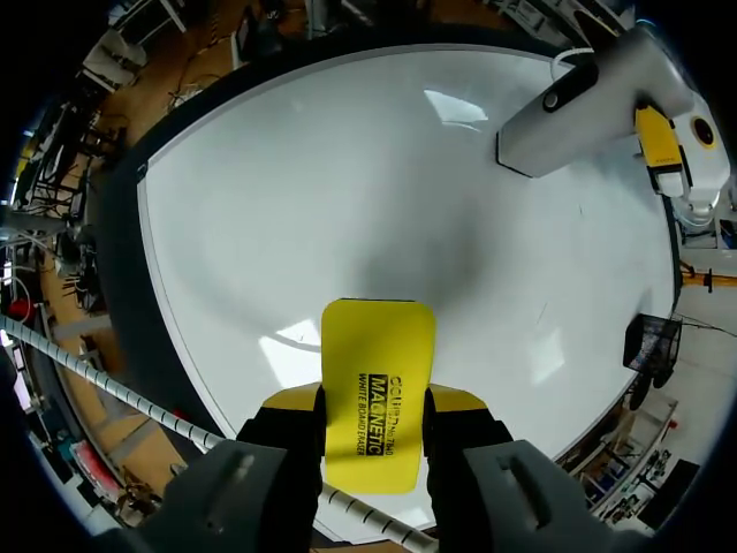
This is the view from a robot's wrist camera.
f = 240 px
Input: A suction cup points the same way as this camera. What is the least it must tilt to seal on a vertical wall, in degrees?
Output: 87°
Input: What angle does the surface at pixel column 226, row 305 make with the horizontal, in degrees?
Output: 0°
